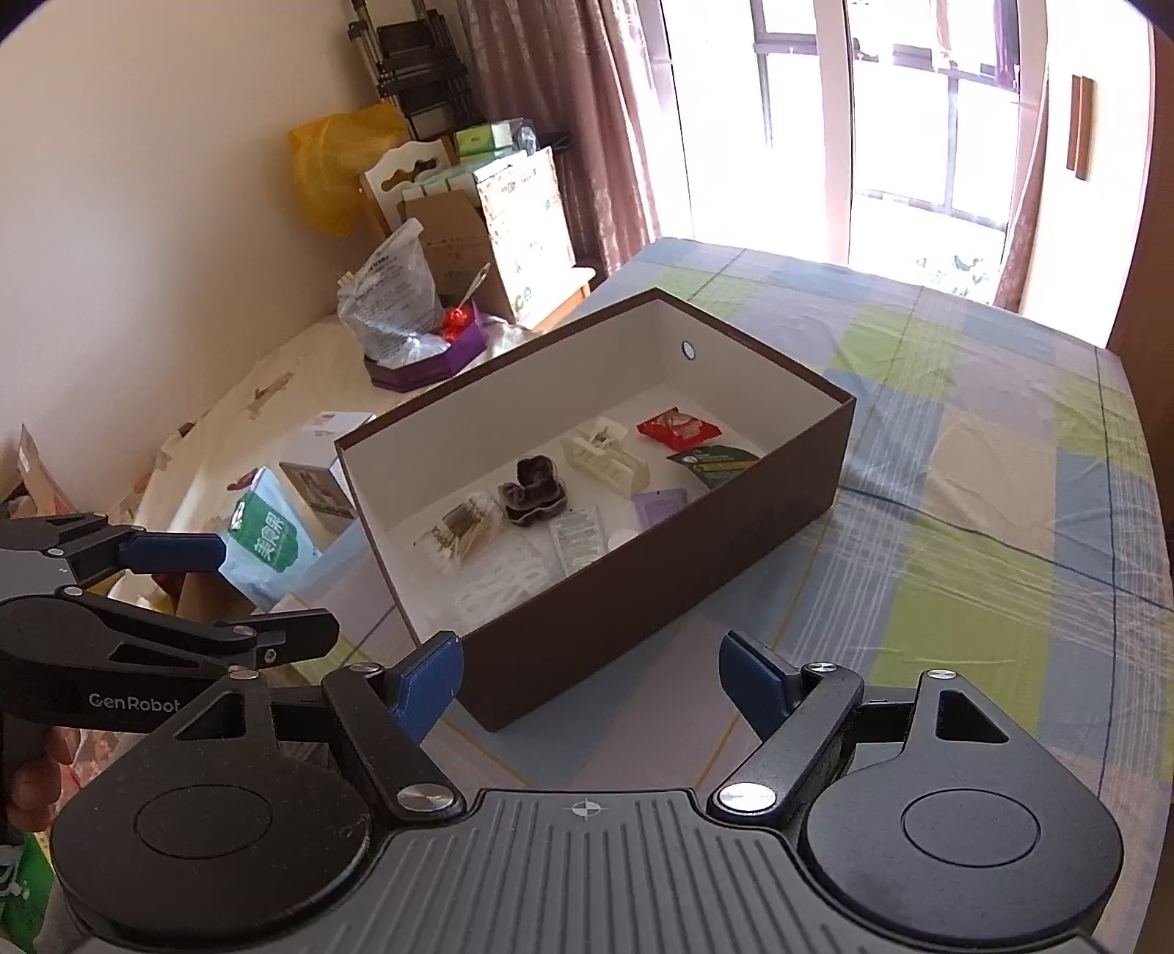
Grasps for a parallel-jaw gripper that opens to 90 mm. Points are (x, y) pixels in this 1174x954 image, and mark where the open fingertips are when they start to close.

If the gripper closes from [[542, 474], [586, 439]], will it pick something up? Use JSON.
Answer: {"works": false, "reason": "off_balance"}

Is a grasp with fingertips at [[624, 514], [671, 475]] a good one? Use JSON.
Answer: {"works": false, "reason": "slips"}

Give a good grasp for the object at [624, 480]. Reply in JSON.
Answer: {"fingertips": [[583, 479], [630, 443]]}

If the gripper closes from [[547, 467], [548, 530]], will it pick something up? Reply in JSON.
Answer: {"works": true}

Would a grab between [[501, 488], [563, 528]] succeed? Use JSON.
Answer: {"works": true}

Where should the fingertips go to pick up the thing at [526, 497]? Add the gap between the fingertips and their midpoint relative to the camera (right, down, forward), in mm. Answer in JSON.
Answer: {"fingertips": [[514, 477], [561, 522]], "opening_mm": 80, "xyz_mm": [-46, -8, 502]}

